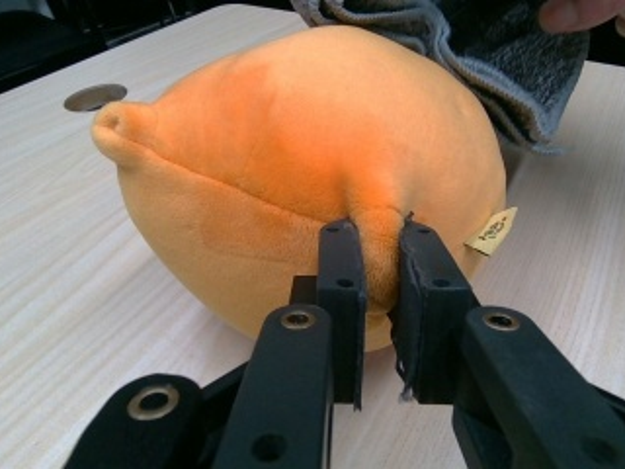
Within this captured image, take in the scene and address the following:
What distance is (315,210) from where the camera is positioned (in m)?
0.103

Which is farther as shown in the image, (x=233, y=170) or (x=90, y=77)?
(x=90, y=77)

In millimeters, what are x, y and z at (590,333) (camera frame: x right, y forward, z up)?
(115, 168, -41)

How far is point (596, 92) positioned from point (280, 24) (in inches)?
12.49

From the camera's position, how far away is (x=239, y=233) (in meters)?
0.109

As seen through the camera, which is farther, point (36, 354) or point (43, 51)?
point (43, 51)

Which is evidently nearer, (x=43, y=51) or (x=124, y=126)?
(x=124, y=126)

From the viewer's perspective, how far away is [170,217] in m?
0.113

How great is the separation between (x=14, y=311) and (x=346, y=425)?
16.1cm

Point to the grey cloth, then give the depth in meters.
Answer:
[500,59], 0.190 meters

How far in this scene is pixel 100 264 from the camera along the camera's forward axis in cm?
21.9

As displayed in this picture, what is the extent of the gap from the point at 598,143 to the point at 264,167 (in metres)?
0.257

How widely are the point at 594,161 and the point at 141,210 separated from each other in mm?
260

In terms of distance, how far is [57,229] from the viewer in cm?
24.2

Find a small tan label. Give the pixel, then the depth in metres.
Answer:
[493, 231], 0.127 metres

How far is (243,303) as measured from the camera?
12.1cm

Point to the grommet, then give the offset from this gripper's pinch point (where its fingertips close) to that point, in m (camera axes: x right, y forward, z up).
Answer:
(94, 96), offset (-0.201, 0.258, 0.125)

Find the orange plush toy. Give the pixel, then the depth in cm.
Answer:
(315,155), 10.0 cm

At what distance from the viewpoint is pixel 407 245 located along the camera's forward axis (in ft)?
0.290

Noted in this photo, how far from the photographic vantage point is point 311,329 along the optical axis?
6.7 centimetres

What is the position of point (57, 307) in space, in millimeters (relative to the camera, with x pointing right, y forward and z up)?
(-117, 202, -34)
